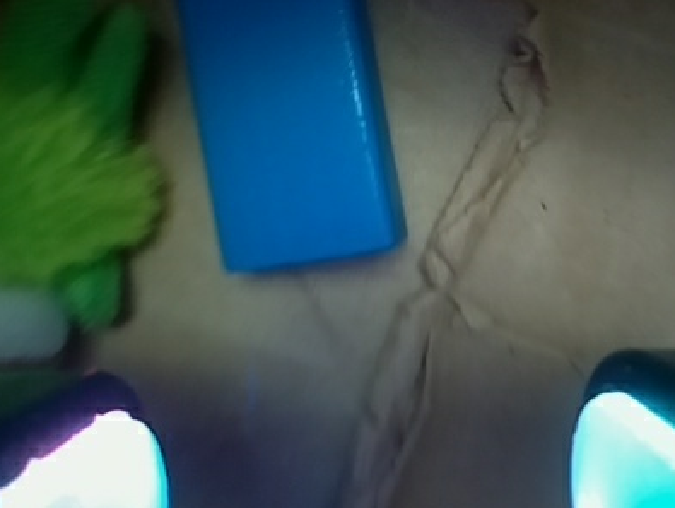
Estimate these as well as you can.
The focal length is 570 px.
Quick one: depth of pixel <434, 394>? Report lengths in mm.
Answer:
100 mm
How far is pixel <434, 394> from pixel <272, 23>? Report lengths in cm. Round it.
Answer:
7 cm
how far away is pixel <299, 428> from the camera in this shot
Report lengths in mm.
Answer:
105 mm
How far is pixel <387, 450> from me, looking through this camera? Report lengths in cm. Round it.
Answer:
10 cm
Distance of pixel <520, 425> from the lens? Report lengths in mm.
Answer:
97 mm
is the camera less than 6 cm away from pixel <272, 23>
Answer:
nope
